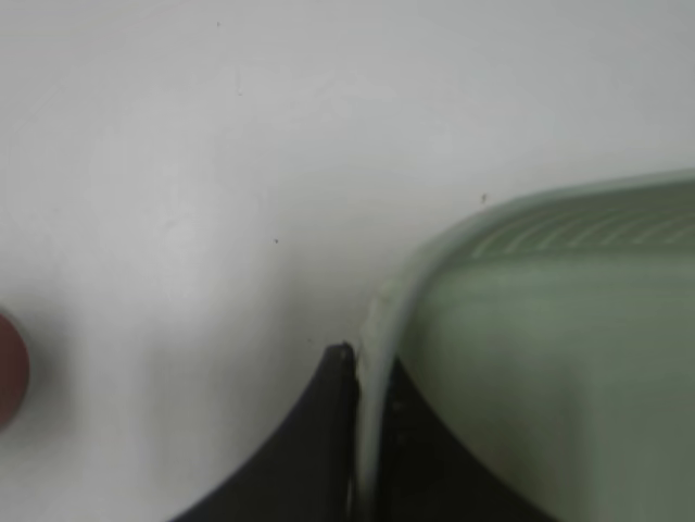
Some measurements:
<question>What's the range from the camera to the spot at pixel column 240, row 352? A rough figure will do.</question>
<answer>21 cm.</answer>
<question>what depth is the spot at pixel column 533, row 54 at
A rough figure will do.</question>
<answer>23 cm.</answer>
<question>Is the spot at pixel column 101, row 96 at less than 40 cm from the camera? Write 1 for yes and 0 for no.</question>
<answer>1</answer>
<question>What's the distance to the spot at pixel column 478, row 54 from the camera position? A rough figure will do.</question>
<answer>23 cm.</answer>
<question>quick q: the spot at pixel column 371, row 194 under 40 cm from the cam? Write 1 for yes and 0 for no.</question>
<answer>1</answer>
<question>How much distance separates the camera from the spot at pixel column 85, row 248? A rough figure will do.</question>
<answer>20 cm.</answer>
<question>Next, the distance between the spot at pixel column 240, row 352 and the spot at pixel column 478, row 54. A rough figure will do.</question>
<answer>16 cm.</answer>
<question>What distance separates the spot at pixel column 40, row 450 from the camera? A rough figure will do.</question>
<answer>20 cm.</answer>
